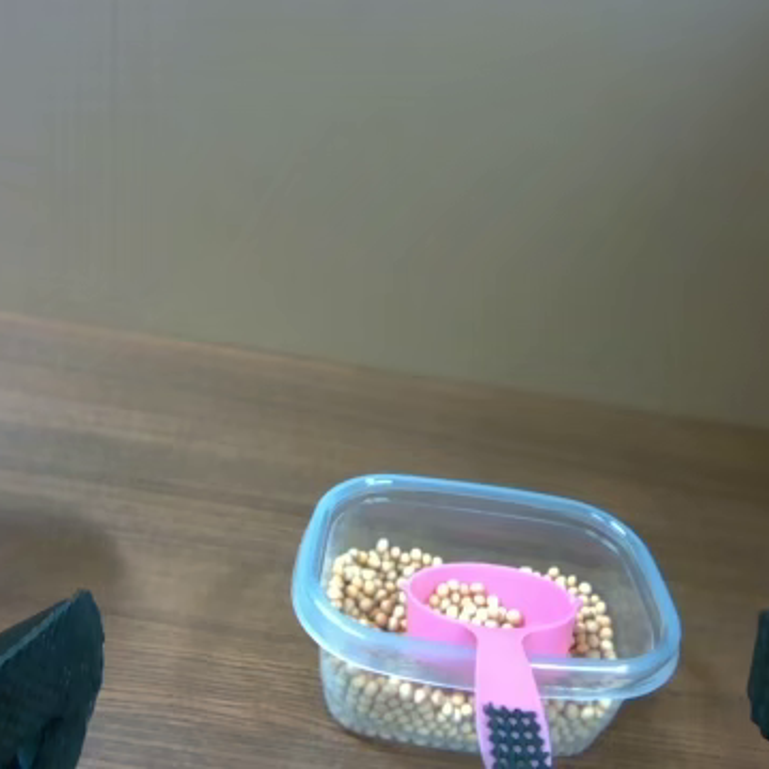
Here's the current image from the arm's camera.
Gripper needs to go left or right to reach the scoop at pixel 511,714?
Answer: right
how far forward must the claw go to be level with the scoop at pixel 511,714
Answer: about 7.7 cm
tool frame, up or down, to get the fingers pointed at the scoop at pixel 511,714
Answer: down
